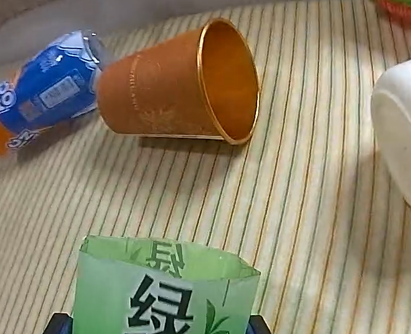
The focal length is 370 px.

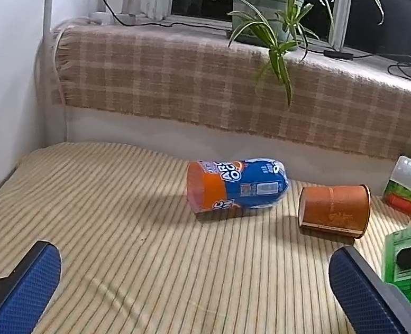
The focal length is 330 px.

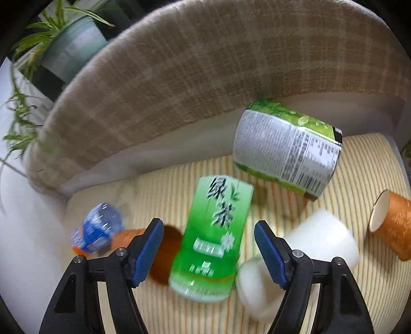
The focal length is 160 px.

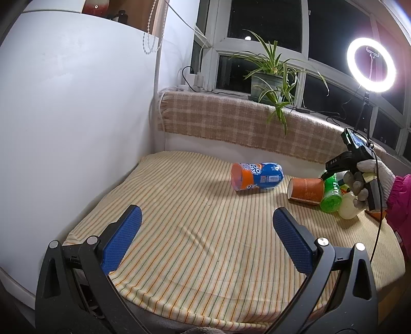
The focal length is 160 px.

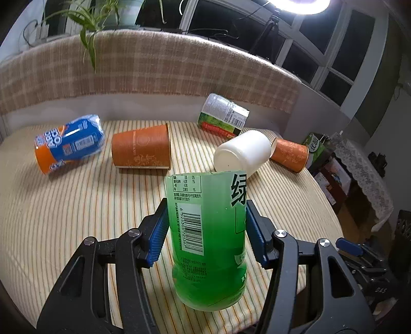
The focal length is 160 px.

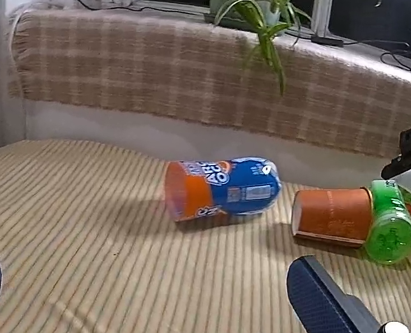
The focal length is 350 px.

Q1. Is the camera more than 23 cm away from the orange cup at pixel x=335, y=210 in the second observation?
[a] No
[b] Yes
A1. b

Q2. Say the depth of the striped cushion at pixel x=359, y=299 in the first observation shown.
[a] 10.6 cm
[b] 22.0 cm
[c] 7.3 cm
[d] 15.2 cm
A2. d

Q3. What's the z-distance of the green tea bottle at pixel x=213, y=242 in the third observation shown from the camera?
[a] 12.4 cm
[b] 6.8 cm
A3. a

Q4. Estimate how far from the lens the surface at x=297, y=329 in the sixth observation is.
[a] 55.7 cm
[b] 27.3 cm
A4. b

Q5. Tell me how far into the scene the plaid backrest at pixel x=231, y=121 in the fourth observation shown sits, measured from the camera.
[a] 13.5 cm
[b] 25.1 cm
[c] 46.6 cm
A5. c

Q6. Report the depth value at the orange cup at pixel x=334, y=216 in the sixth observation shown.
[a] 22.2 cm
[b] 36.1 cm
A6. b

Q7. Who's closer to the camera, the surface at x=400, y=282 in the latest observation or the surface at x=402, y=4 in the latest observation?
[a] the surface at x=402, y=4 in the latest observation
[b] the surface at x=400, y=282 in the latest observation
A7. b

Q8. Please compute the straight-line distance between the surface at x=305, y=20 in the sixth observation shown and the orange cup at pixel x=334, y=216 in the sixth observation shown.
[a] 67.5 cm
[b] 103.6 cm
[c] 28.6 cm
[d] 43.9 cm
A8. b

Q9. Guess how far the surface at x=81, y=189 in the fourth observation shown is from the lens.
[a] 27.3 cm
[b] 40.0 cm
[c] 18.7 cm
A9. a

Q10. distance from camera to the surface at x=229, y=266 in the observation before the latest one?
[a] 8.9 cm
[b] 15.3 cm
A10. a

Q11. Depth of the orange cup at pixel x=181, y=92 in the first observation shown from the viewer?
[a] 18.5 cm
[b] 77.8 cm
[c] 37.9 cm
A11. a

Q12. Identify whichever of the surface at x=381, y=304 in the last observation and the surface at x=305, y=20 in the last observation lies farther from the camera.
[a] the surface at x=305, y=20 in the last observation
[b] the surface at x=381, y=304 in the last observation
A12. a

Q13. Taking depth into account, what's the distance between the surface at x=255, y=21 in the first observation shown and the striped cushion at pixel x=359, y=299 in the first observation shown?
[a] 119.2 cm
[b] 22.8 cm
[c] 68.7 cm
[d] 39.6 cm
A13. b

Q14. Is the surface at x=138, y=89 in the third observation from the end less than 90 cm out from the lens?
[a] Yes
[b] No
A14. a

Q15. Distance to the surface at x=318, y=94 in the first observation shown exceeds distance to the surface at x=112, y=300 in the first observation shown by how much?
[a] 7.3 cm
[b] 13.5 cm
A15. b

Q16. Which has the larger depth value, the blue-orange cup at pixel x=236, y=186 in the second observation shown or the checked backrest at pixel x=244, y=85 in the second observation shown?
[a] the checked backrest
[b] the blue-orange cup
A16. a

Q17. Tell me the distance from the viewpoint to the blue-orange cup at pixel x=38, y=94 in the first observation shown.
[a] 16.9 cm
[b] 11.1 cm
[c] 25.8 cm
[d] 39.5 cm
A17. c

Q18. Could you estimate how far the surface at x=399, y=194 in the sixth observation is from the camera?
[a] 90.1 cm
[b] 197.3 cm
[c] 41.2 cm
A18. c

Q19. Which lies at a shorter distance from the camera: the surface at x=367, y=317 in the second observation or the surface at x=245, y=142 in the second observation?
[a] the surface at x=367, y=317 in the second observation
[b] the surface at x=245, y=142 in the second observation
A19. a

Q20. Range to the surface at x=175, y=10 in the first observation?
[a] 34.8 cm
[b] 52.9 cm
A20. a

